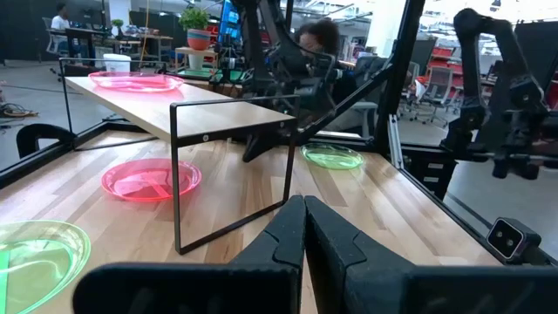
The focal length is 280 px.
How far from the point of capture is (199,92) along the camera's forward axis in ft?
1.742

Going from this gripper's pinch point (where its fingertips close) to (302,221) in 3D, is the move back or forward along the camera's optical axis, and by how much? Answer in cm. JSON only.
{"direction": "back", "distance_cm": 3.0}

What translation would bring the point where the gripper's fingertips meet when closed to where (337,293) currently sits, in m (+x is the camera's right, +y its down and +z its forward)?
(0.003, 0.012, -0.045)

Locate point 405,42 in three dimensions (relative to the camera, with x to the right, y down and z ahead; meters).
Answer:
(0.311, -0.290, 0.697)

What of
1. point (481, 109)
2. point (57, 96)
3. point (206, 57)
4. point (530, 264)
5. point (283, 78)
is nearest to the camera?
point (530, 264)

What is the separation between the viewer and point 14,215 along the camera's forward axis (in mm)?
370

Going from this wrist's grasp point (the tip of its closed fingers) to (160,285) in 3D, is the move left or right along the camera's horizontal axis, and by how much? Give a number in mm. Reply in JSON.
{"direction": "left", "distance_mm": 25}

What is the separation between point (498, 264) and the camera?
39.1 cm

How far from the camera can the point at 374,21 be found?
4126 millimetres

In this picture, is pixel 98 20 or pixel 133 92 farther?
pixel 98 20

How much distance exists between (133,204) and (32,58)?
5896 mm

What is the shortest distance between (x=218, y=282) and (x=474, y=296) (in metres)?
0.033

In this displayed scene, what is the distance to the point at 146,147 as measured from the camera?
25.22 inches

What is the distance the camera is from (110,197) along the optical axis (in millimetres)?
434

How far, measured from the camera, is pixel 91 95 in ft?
1.444

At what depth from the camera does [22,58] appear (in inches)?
178.72

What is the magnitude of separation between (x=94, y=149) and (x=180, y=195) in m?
0.280

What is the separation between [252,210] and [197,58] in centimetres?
197.4

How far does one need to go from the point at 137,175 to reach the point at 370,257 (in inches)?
20.69

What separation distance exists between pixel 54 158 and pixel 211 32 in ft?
6.799

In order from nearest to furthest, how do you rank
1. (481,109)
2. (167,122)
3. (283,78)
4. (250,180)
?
(167,122) < (250,180) < (283,78) < (481,109)

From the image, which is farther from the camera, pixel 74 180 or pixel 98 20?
pixel 98 20

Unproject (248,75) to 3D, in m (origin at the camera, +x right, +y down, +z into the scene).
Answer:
(-0.080, -0.208, 0.702)

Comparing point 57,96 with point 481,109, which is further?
point 57,96

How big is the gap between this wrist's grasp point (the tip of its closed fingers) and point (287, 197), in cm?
38.5

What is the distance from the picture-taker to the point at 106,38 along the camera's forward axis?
4.308m

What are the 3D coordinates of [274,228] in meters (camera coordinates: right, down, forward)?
(-0.002, 0.018, 0.076)
